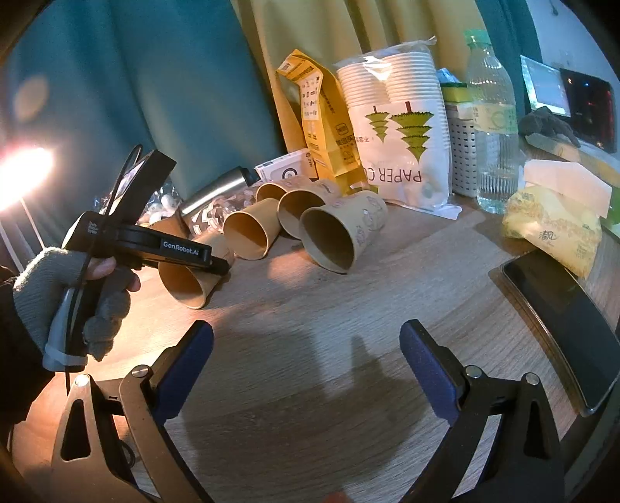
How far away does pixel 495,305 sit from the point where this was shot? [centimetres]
It's 15.1 centimetres away.
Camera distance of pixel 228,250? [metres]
Depth: 0.306 metres.
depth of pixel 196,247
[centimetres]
That's 19.5 centimetres.
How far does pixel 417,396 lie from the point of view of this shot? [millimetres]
Pixel 417,396 sits about 123 millimetres away.
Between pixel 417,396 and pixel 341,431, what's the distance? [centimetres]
Close to 5.4 centimetres.
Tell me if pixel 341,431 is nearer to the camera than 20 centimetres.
yep
